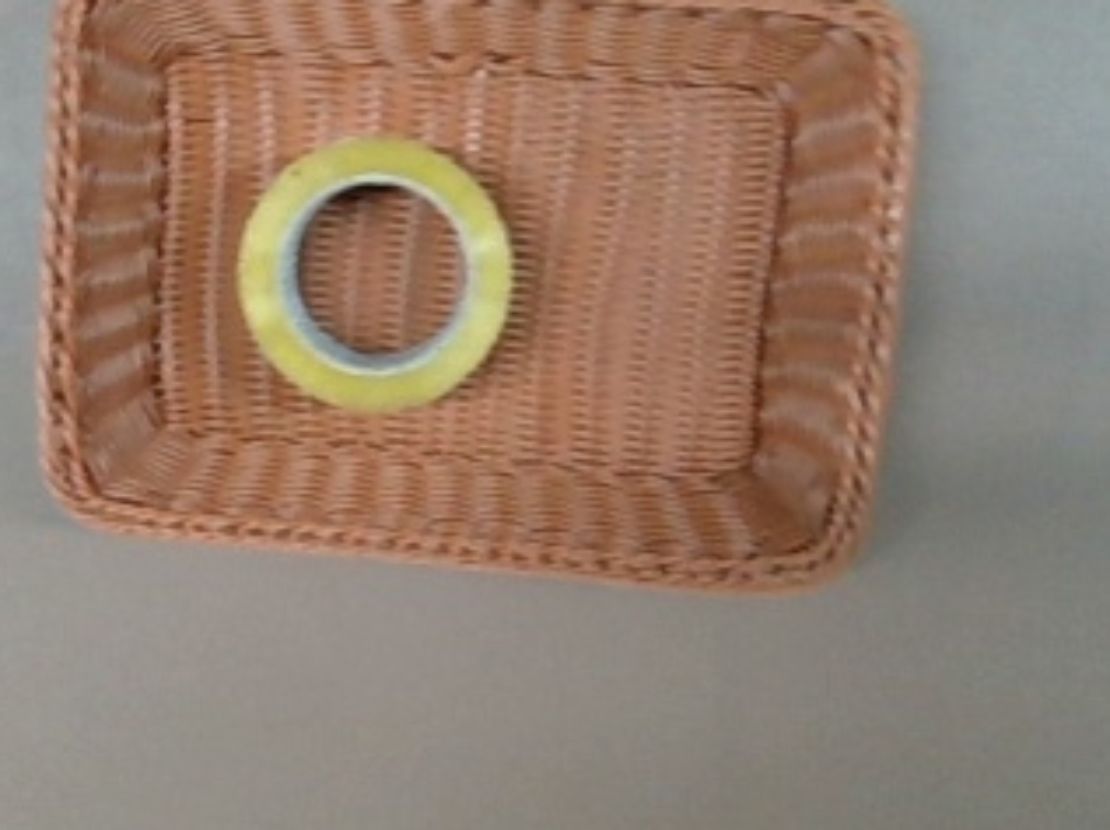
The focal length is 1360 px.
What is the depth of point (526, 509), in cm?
60.2
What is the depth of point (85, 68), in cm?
55.9
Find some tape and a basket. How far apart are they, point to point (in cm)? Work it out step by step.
Tape: at (351, 379), depth ≈ 58.5 cm
Basket: at (688, 141), depth ≈ 59.7 cm
Difference across the image ≈ 18.1 cm
Depth difference = 59.7 - 58.5 = 1.2 cm
Straight-line distance = √(difference across the image² + depth difference²) = √(18.1² + 1.2²) = 18.1 cm
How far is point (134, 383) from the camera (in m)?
0.616
